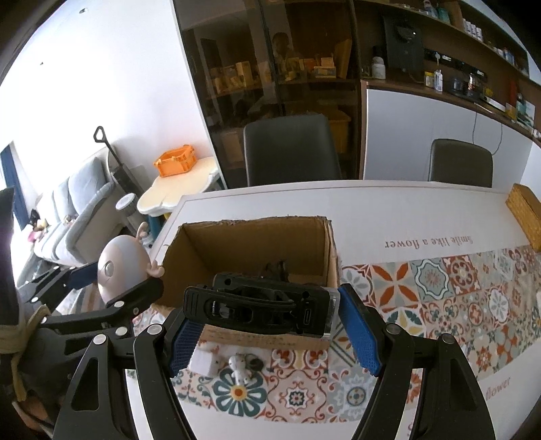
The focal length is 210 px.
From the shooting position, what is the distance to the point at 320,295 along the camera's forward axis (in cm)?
9.4

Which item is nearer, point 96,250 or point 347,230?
point 347,230

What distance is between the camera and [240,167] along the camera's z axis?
4.135ft

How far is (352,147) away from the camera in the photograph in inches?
43.60

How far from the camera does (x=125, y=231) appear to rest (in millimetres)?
1737

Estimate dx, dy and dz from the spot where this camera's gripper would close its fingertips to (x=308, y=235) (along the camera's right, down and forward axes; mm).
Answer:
(50, -33, 171)

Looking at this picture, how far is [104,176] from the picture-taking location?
147.4 centimetres

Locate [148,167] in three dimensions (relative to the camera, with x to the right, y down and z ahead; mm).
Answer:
(-1159, -603, 1606)

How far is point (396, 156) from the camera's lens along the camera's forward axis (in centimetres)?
89.7

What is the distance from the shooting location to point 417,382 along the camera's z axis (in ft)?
0.676

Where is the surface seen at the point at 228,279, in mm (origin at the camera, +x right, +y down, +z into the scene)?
(-23, 24, 102)

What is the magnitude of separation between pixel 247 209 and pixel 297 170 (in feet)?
1.295

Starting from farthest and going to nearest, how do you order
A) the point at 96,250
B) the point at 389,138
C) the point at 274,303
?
the point at 96,250
the point at 389,138
the point at 274,303

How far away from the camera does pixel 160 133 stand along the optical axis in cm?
137.3

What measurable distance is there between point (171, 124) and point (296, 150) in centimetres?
113.5

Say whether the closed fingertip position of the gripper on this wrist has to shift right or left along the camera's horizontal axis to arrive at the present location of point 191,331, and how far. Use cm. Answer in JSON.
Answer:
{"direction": "left", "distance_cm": 4.0}

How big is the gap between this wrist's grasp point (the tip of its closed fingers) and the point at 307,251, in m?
0.206

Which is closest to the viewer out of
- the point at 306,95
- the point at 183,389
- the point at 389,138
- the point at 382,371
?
the point at 382,371

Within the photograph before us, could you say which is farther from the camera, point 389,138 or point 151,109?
point 151,109

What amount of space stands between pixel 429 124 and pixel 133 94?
2.025 m

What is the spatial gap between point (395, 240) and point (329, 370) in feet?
1.002

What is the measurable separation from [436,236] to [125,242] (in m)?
0.569

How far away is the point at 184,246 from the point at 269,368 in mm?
241

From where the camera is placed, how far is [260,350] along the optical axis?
30.5 centimetres

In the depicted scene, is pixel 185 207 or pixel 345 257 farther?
pixel 185 207

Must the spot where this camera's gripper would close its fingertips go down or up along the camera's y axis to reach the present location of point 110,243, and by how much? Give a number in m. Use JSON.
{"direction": "up", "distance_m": 0.028}

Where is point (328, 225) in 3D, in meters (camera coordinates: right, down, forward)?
(0.072, -0.010, 0.266)
